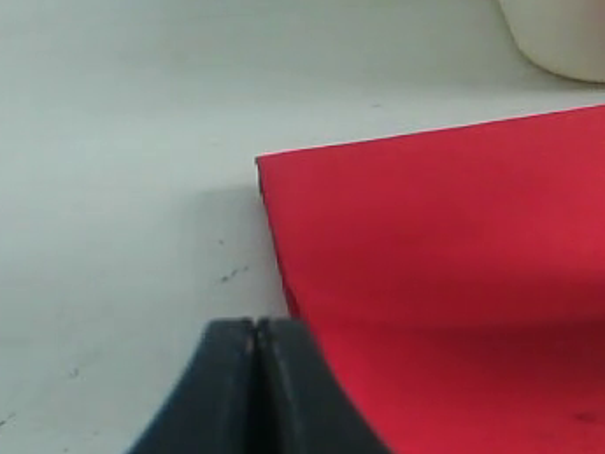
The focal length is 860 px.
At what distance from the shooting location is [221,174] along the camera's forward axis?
0.438m

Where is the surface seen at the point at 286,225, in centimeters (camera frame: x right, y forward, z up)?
(-0.7, 38.3, 0.1)

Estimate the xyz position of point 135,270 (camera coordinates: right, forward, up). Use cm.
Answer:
(-7.5, 38.6, -2.0)

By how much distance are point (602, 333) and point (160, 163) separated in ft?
0.752

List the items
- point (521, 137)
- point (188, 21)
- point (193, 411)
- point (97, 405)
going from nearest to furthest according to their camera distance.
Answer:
point (193, 411)
point (97, 405)
point (521, 137)
point (188, 21)

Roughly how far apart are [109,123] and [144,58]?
0.246 feet

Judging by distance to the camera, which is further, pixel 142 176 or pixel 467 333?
pixel 142 176

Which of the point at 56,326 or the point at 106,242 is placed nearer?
the point at 56,326

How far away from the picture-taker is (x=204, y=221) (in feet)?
1.342

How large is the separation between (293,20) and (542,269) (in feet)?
0.908

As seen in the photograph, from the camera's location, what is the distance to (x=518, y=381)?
32.0 centimetres

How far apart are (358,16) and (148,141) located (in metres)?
0.182

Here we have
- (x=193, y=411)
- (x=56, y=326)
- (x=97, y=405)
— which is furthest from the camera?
(x=56, y=326)

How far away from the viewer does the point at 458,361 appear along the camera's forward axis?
12.87 inches

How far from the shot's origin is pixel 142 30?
1.860 feet

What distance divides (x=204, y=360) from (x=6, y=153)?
1.298 ft

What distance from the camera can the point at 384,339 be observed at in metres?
0.336

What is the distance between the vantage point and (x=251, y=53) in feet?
1.749

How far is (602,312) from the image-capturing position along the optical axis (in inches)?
13.45

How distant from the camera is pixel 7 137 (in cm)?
47.6

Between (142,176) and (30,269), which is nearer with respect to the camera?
(30,269)

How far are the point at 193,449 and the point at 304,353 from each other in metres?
0.025

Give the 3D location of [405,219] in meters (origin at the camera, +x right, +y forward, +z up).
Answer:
(0.045, 0.382, 0.003)
